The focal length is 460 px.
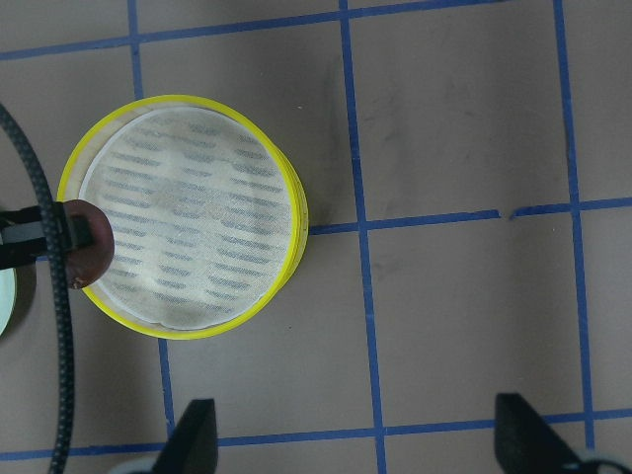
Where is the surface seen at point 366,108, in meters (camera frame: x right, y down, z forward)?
(0.051, -0.142, 0.516)

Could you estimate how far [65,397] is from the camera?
0.290 metres

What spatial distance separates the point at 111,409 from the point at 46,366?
0.303 feet

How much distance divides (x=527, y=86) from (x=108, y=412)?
61.5 centimetres

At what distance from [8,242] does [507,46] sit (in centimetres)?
50.5

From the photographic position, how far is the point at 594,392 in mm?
518

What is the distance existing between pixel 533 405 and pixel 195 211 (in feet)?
1.420

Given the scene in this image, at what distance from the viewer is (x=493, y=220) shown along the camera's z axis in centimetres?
51.5

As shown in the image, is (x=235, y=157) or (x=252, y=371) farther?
(x=252, y=371)

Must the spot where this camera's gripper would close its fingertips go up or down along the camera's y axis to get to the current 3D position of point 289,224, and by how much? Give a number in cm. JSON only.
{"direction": "up", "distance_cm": 6.9}

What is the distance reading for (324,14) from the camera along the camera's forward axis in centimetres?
51.4

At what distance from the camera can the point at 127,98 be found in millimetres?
527

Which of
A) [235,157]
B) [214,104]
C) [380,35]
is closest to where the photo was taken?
[214,104]

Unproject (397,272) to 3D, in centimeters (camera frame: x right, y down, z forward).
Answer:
(8.6, 4.3, 52.2)

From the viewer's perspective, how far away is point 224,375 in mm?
535

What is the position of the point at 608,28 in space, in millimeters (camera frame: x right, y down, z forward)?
(318, -228, 501)

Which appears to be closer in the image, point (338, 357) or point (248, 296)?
point (248, 296)

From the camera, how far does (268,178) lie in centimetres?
43.4

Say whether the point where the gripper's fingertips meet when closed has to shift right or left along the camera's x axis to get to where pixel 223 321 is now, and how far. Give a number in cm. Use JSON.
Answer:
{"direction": "left", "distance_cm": 10.5}

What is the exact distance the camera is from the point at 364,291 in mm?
524

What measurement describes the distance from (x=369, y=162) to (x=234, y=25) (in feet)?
0.719

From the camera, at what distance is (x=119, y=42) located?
52.5cm

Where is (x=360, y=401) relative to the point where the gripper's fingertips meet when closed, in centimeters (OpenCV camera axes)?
(3.5, 13.4, 37.0)

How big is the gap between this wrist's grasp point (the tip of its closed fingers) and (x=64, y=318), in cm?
20.3

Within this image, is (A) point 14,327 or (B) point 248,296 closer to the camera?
(B) point 248,296

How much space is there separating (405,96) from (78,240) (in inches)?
14.33

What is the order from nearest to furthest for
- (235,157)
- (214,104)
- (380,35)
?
1. (214,104)
2. (235,157)
3. (380,35)
